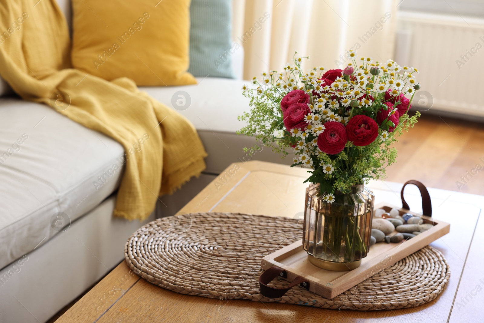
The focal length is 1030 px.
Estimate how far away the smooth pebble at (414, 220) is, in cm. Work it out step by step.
Opposite edges: (407, 220), (422, 220)
Physical size ≈ 3.3 cm
Apparent size = 422 - 407 = 15 px
Distance from the camera = focal length * physical size / apparent size = 1030 * 3.3 / 15 = 226.6 cm
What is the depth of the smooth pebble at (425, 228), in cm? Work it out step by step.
Opposite edges: (419, 227), (433, 226)
Physical size ≈ 2.9 cm
Apparent size = sqrt((433 - 419)^2 + (227 - 226)^2) = 14 px
Distance from the camera = focal length * physical size / apparent size = 1030 * 2.9 / 14 = 213.4 cm
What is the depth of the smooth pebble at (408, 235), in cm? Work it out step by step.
Opposite edges: (402, 234), (416, 235)
Physical size ≈ 2.9 cm
Apparent size = sqrt((416 - 402)^2 + (235 - 234)^2) = 14 px
Distance from the camera = focal length * physical size / apparent size = 1030 * 2.9 / 14 = 213.4 cm
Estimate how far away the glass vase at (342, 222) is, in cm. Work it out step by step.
Opposite edges: (352, 186), (352, 269)
Physical size ≈ 15.6 cm
Apparent size = 269 - 186 = 83 px
Distance from the camera = focal length * physical size / apparent size = 1030 * 15.6 / 83 = 193.6 cm
